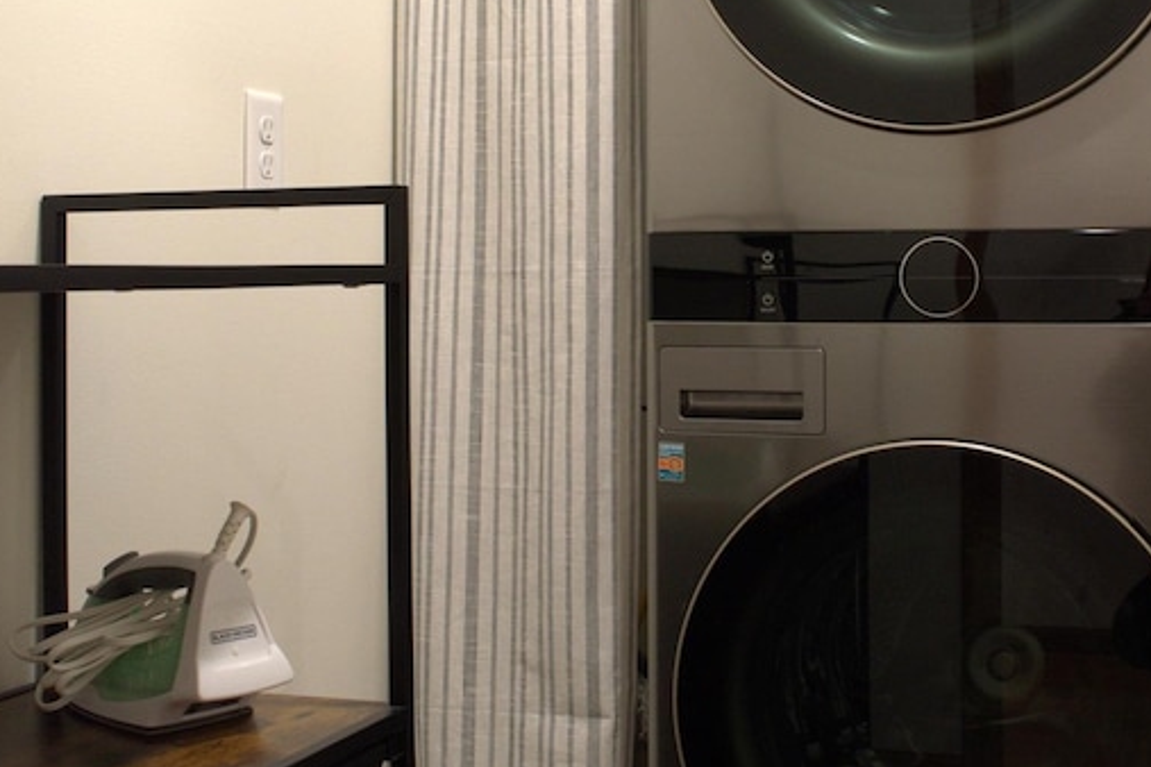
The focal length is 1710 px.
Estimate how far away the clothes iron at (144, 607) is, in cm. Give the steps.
Edges: (36, 703), (257, 598)
True size across the line of sight: about 19.3 cm
Size in pixels = sqrt((257 - 36)^2 + (703 - 598)^2) = 245 px
Distance = focal length * true size / size in pixels = 1710 * 19.3 / 245 = 134.7 cm
